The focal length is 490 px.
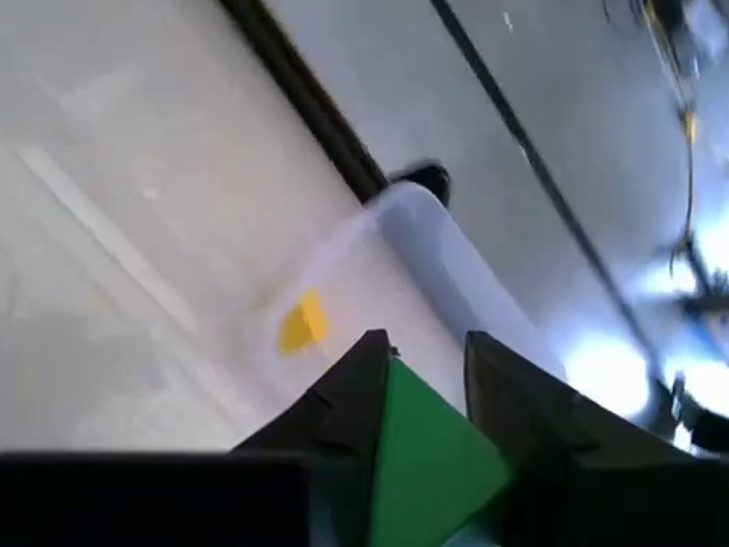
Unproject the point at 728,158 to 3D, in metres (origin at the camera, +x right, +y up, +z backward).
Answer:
(1.938, 0.611, -2.548)

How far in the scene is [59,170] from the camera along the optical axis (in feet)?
0.906

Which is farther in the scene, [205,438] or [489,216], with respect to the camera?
[489,216]

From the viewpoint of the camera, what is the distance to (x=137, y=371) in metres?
0.282

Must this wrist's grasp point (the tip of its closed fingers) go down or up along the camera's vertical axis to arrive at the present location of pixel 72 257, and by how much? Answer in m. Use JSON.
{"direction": "up", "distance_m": 0.028}

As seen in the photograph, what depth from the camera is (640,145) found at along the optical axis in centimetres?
224.0

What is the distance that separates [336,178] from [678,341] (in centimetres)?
238.7

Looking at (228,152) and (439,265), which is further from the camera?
(439,265)

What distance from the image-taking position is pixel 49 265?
0.879ft

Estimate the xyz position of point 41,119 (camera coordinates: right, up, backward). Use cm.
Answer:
(-17.8, 8.5, -27.5)

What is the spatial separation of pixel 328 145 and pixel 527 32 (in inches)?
75.18

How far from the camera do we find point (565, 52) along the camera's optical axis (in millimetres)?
2038

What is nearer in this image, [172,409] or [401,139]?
[172,409]

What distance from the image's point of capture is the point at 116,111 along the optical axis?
29.5cm

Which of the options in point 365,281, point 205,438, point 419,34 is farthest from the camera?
point 419,34

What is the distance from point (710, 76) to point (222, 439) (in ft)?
10.504

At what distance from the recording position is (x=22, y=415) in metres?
0.254

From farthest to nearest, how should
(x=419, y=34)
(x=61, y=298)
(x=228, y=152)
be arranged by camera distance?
(x=419, y=34)
(x=228, y=152)
(x=61, y=298)

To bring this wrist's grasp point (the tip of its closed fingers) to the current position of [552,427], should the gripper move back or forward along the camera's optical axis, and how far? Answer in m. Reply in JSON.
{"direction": "back", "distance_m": 0.047}

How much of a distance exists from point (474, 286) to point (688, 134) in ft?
8.815

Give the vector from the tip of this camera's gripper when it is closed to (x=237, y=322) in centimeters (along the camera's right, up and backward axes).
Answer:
(-9.4, -1.2, -20.6)

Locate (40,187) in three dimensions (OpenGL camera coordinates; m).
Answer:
(-0.176, 0.047, -0.271)

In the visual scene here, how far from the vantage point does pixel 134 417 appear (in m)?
0.278

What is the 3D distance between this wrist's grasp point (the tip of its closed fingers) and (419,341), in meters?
0.277

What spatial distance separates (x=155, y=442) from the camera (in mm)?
283

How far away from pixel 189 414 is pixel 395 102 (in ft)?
4.227
